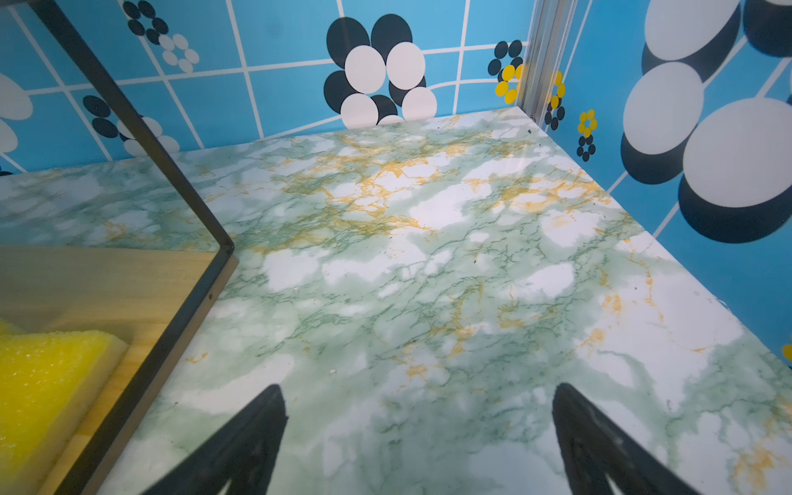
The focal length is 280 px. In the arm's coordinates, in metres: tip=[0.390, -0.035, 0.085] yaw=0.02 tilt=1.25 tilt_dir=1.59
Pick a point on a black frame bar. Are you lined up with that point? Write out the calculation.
Black frame bar: at (89, 465)
Spot straight below the gripper: (418, 447)
Offset right in the image ≈ -0.162 m
Offset up in the image ≈ -0.005 m
Image right, in the arm's axes = (cos(yaw), sin(yaw)) = (cos(0.02), sin(0.02)) = (1.000, 0.020)
Image up, in the arm's axes = (-sin(yaw), cos(yaw)) = (-0.020, 1.000)
Move = offset right * image right + offset up * image up = -0.162 * (1.000, 0.020) + (-0.005) * (-0.020, 1.000) = (-0.162, -0.008) m
New position = tip + move = (0.390, -0.035) + (-0.162, -0.008) = (0.228, -0.043) m
Distance to move = sqrt((-0.162)^2 + (-0.008)^2) = 0.162 m
Lined up (within 0.02 m)? 0.162 >= 0.02, so no
